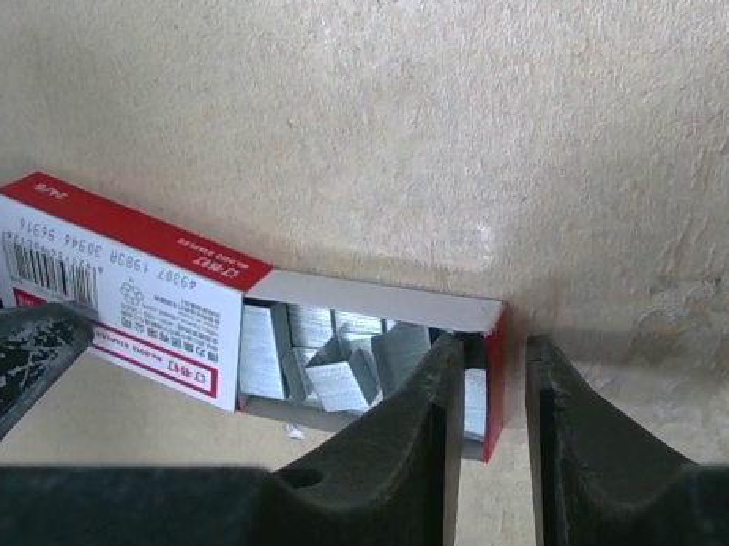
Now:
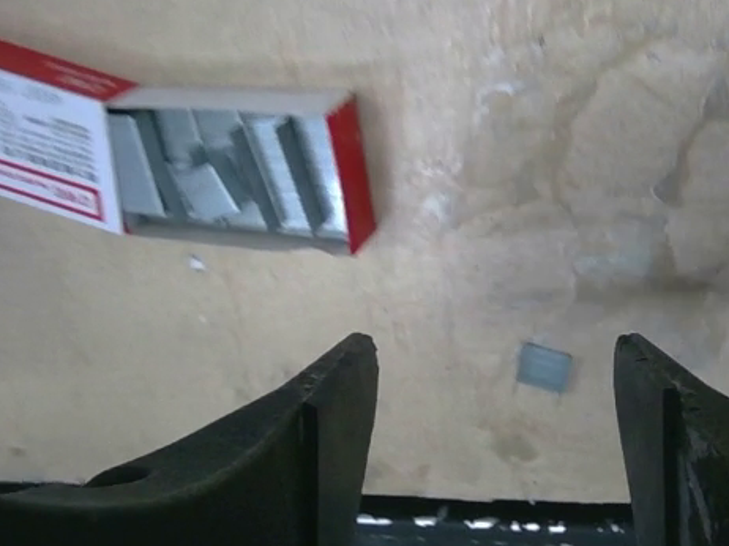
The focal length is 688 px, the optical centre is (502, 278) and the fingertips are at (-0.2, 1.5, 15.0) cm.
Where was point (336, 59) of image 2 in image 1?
[493, 269]
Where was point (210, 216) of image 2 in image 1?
[336, 409]
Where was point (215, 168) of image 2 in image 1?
[350, 364]
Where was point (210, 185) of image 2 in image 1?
[342, 380]
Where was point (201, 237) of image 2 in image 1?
[313, 419]
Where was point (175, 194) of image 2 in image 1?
[297, 377]
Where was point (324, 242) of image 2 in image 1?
[455, 440]
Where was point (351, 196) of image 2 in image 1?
[491, 404]
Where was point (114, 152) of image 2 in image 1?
[242, 337]
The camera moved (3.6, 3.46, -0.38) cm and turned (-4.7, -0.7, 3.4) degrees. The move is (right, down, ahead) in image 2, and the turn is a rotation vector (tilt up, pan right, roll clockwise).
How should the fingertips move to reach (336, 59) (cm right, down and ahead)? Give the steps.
Same point in image 1: (493, 269)
Lens distortion: small
Corrected for the turn = (493, 269) rotated by (4.7, 0.7, -3.4) degrees = (499, 213)
Shift in x = 499 - 336 = 163 px
Pixels from centre = 499 - 502 = -3 px
Depth = (focal length * move right - pixels from centre * move ahead) / shift = (688 * 3.6 - (-3) * (-0.38)) / 163 = (2476.8 - 1.14) / 163 = 2475.66 / 163 = 15.2 cm
Right of the camera = (x - centre x) * depth / focal length = (336 - 502) * 15.2 / 688 = -3.7 cm
Down from the camera = (y - centre y) * depth / focal length = (59 - 278) * 15.2 / 688 = -4.8 cm
From the fingertips = (right, down, depth) - fingertips = (-3.7, -4.8, 15.2) - (-0.2, 1.5, 15.0) = (-3.5, -6.3, 0.2) cm
Between the fingers? no
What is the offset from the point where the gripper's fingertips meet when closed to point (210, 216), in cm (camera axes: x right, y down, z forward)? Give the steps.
Same point in image 1: (336, 409)
Lens distortion: small
Corrected for the turn = (336, 409) rotated by (4.7, 0.7, -3.4) degrees = (353, 360)
Shift in y = 360 - 216 = 144 px
Pixels from centre = 360 - 278 = 82 px
Depth = (focal length * move down - pixels from centre * move ahead) / shift = (688 * 3.46 - 82 * (-0.38)) / 144 = (2380.48 - (-31.16)) / 144 = 2411.64 / 144 = 16.7 cm
Right of the camera = (x - centre x) * depth / focal length = (210 - 502) * 16.7 / 688 = -7.1 cm
Down from the camera = (y - centre y) * depth / focal length = (216 - 278) * 16.7 / 688 = -1.5 cm
From the fingertips = (right, down, depth) - fingertips = (-7.1, -1.5, 16.7) - (-0.2, 1.5, 15.0) = (-6.9, -3.0, 1.7) cm
Between the fingers? no
